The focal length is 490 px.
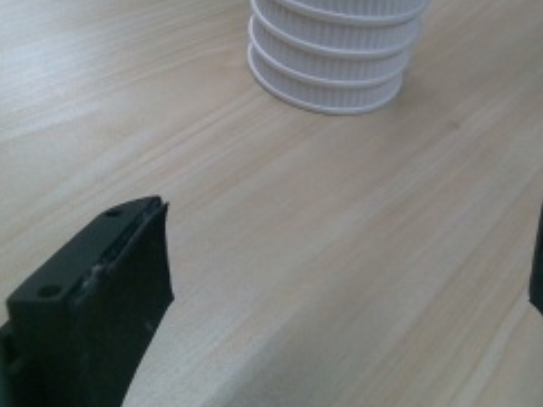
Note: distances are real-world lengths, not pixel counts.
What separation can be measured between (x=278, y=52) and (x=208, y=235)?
0.088m

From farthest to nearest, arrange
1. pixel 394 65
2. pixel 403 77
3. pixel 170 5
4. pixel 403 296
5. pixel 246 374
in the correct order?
pixel 170 5 → pixel 403 77 → pixel 394 65 → pixel 403 296 → pixel 246 374

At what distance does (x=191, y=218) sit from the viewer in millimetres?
177

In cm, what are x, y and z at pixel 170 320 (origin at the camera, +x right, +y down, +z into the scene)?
(-3.0, 3.6, 15.1)

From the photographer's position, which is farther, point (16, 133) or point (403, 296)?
point (16, 133)

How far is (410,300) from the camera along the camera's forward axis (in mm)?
162

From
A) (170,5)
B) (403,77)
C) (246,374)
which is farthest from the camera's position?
(170,5)

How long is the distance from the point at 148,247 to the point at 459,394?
10.7 cm

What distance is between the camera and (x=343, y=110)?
8.58 inches

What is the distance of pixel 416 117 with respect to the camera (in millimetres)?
226

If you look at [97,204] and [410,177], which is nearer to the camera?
[97,204]

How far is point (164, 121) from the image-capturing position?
208mm

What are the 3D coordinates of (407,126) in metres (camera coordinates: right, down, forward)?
(0.064, -0.036, 0.221)

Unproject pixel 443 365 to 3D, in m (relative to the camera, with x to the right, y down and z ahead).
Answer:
(0.054, 0.050, 0.148)

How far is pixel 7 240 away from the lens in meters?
0.165

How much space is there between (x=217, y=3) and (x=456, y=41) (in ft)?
0.462

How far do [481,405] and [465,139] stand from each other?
0.122 meters

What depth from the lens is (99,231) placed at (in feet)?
0.273

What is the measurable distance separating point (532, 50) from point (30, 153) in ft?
0.899

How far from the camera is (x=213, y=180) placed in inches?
7.47

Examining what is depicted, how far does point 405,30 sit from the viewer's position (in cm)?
19.9

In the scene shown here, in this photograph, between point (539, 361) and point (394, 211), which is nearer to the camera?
point (539, 361)

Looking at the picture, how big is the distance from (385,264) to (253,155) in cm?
7.0
